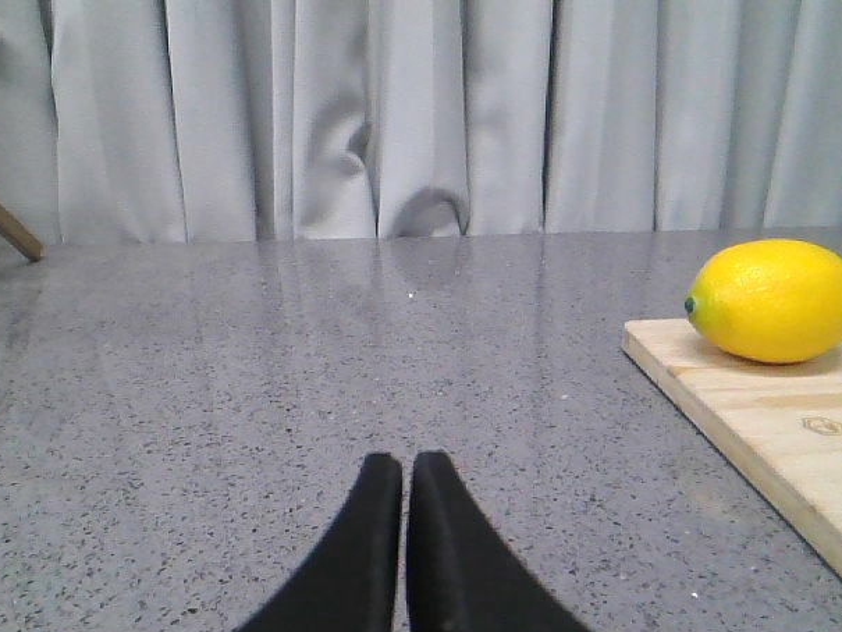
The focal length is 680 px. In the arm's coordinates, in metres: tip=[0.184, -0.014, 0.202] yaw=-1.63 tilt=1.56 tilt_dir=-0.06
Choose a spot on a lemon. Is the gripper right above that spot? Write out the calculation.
Lemon: pixel (771, 298)
Spot straight below the gripper: below the picture
Gap right in the picture ≈ 0.179 m
Gap up in the picture ≈ 0.211 m
Picture right, in the arm's axes = (cos(yaw), sin(yaw)) = (cos(-1.63), sin(-1.63)) = (-0.059, -0.998)
Picture up, in the arm's axes = (-sin(yaw), cos(yaw)) = (0.998, -0.059)
Move = gap right · picture right + gap up · picture up = 0.179 · (-0.059, -0.998) + 0.211 · (0.998, -0.059) = (0.200, -0.191) m
New position = tip + move = (0.184, -0.014) + (0.200, -0.191) = (0.384, -0.205) m
Distance to move = √(0.200² + (-0.191)²) = 0.277 m
Lined up (within 0.02 m)? 0.277 ≥ 0.02, so no
